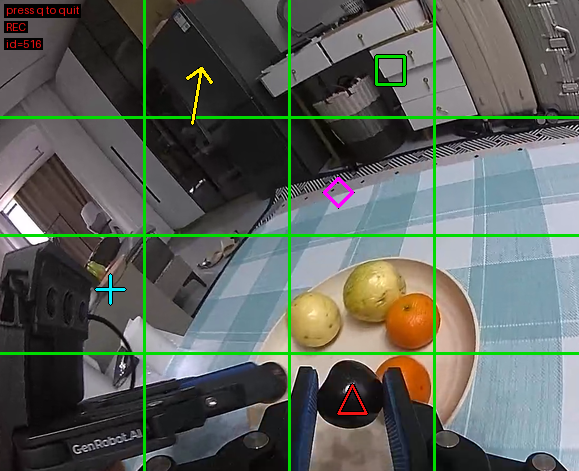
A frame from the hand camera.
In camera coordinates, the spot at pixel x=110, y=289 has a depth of 1.14 metres.
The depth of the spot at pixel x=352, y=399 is 0.10 metres.
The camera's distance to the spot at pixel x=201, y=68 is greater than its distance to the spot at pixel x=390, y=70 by 0.46 metres.
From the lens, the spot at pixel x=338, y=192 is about 1.72 metres away.
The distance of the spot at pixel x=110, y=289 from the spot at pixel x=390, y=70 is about 1.53 metres.
